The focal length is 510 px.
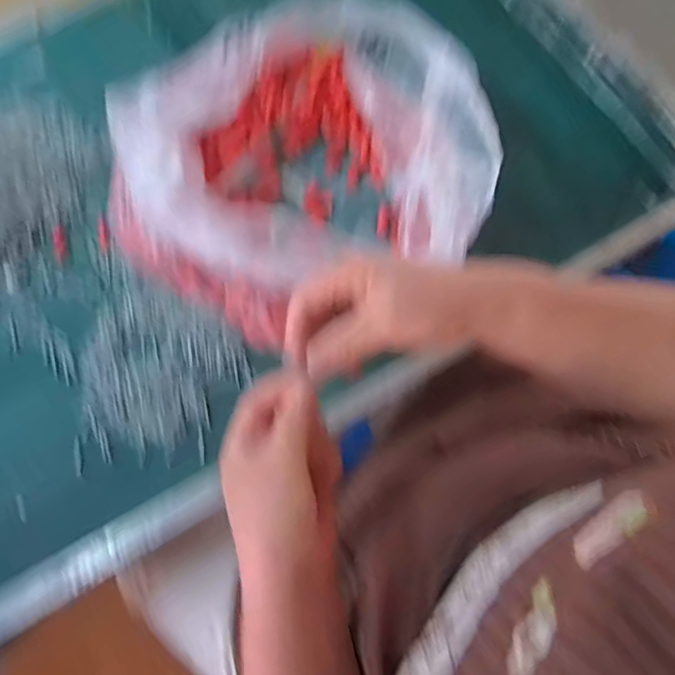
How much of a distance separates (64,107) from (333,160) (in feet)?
1.01

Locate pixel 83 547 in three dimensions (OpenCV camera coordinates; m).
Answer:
(-0.224, 0.183, 0.446)

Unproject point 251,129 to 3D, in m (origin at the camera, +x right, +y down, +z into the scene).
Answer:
(-0.094, -0.227, 0.531)

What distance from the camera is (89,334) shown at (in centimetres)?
48.6

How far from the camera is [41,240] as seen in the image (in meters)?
0.50

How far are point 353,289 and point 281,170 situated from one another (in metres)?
0.27

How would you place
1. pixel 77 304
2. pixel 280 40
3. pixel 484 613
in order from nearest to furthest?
pixel 484 613, pixel 77 304, pixel 280 40

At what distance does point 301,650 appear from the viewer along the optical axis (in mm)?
295

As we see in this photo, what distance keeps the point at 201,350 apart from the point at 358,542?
22.6 centimetres

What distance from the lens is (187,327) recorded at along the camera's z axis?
1.602 feet

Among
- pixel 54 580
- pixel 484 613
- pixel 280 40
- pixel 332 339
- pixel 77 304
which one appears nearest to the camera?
pixel 484 613

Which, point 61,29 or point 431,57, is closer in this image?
point 431,57

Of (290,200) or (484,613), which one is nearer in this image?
(484,613)

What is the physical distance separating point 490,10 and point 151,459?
0.64m

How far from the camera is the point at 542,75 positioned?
58.1cm

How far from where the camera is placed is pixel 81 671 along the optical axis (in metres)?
1.10

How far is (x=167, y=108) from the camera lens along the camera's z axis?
0.50 meters

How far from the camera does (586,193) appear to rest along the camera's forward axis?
0.55 meters

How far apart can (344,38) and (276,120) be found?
121mm

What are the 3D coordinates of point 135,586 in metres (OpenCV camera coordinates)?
(-0.221, 0.269, 0.558)

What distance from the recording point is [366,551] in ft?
1.46

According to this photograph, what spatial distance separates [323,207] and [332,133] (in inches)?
3.44

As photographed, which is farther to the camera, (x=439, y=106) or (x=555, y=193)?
(x=555, y=193)
